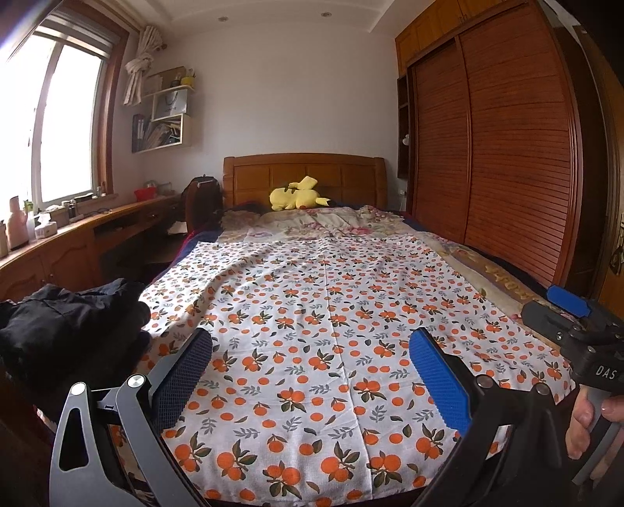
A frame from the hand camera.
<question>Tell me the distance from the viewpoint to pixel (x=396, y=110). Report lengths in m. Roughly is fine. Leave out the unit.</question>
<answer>1.94</answer>
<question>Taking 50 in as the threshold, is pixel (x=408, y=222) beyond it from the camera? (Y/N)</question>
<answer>Y.</answer>
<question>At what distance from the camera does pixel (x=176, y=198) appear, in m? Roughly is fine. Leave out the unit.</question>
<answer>1.91</answer>
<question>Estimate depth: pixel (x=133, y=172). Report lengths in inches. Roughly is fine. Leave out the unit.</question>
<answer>66</answer>
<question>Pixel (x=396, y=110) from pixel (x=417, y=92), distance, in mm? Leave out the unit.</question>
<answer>507</answer>
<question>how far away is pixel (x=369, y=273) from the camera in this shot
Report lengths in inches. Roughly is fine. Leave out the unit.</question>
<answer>34</answer>
